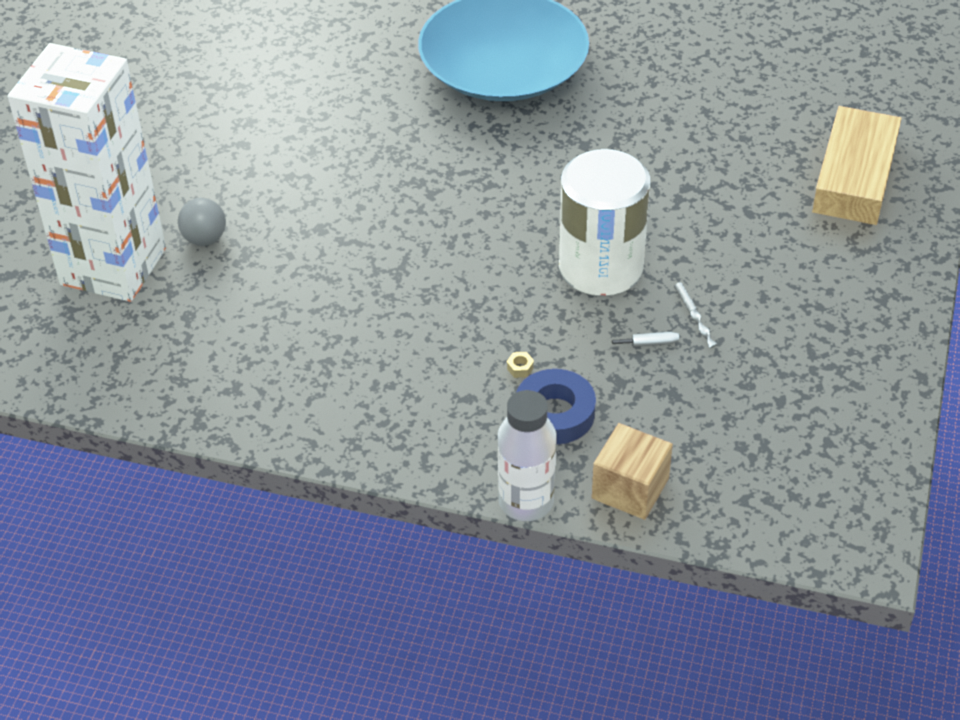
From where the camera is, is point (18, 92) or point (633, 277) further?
point (633, 277)

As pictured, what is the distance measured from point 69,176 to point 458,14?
0.494 m

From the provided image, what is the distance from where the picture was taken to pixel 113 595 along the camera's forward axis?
2213 mm

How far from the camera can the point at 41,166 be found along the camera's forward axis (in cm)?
139.7

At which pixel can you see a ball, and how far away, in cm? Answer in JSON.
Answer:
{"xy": [201, 221], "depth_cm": 150.6}

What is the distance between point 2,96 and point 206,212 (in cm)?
31.6

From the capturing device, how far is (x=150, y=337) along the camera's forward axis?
57.58 inches

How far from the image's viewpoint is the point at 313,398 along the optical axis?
141.3 centimetres

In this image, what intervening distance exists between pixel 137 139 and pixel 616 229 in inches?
16.03

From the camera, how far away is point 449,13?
171.7cm

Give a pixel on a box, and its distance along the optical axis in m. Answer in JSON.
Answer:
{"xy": [89, 170], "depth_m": 1.382}

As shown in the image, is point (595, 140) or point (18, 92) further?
point (595, 140)

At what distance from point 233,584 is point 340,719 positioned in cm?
25.0

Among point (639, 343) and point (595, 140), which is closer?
point (639, 343)

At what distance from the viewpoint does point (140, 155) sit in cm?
144.2

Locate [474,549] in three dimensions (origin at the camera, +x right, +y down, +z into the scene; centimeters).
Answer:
(-0.7, 25.0, 225.4)

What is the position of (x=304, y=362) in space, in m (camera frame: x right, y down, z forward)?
(-0.148, 0.002, 1.441)

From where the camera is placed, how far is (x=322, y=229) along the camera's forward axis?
1.550 meters

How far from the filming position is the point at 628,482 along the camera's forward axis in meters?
1.301
